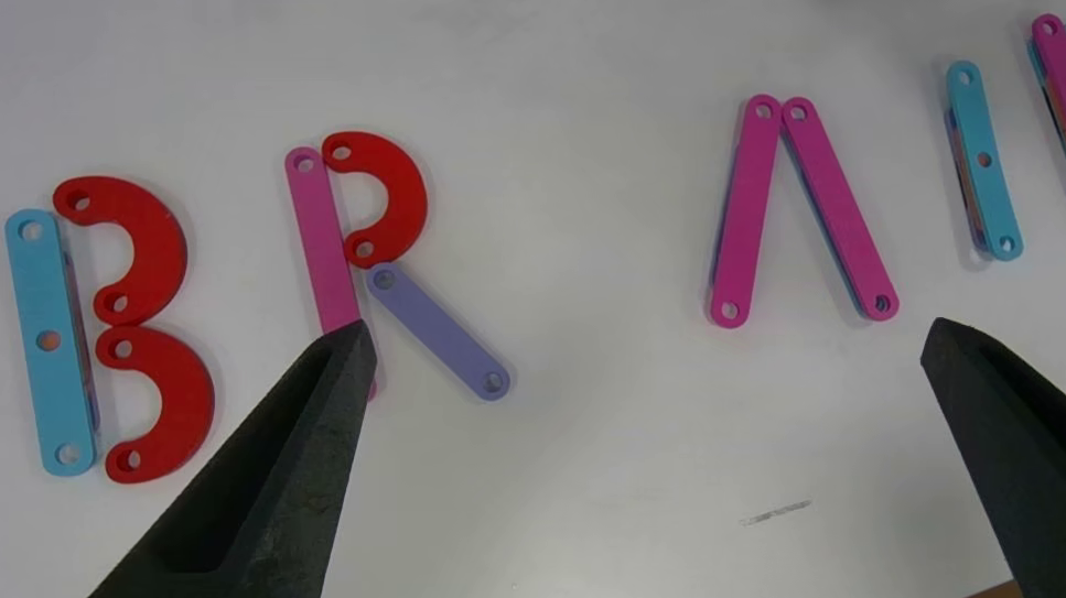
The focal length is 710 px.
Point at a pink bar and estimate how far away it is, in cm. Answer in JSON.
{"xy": [851, 239], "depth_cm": 38.2}
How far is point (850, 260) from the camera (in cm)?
38.0
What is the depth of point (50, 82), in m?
0.337
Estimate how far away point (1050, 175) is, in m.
0.421
